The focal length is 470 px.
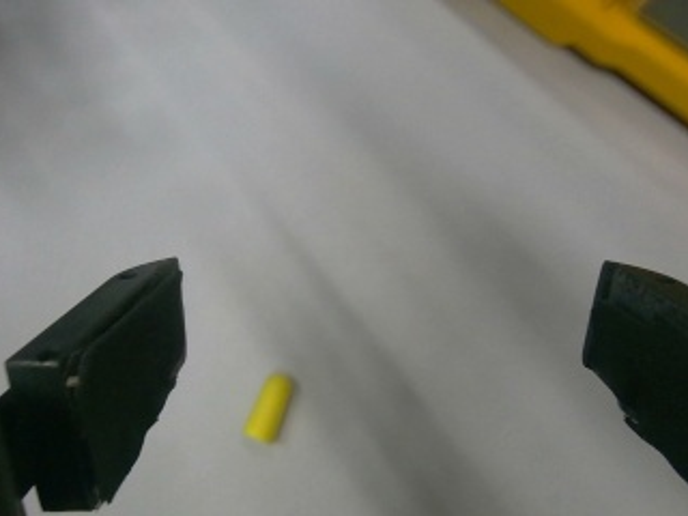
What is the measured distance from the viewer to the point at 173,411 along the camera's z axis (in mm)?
180

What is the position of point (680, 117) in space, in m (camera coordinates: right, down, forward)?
(0.158, -0.066, 0.220)

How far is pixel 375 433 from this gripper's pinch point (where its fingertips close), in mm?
87

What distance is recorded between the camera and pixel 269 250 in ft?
0.66

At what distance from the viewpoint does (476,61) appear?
235mm

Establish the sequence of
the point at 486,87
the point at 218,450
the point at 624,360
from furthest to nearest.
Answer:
the point at 486,87
the point at 218,450
the point at 624,360

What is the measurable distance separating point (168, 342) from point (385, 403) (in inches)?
4.52

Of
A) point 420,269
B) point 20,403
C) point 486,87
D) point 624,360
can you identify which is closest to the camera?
point 20,403

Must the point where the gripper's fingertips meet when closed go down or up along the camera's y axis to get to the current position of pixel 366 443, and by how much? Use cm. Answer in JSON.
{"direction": "down", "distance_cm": 6.3}

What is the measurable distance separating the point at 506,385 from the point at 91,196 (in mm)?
198

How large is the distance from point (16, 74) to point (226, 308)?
0.574ft

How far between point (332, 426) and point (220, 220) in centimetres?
10.0

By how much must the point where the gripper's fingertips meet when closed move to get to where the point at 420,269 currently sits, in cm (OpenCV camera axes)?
(2.5, -0.1, 8.5)

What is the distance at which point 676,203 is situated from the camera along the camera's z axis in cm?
20.5

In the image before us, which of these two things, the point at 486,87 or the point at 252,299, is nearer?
the point at 252,299

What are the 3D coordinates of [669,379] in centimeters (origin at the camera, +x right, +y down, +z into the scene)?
(4.9, 1.8, 7.1)

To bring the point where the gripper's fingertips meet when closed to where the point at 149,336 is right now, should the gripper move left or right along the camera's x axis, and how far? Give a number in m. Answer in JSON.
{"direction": "left", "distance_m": 0.039}

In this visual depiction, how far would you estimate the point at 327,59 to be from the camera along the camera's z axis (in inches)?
9.36

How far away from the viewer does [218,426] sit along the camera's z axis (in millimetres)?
178

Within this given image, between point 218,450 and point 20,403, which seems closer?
point 20,403

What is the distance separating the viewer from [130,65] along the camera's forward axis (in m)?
0.24

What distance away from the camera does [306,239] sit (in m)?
0.20

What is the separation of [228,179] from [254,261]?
0.140 feet

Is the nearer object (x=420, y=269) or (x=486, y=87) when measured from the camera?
(x=420, y=269)

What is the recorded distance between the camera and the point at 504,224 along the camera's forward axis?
204mm

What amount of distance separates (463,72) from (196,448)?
0.21 m

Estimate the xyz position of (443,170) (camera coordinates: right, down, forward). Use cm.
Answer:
(4.5, -4.0, 21.4)
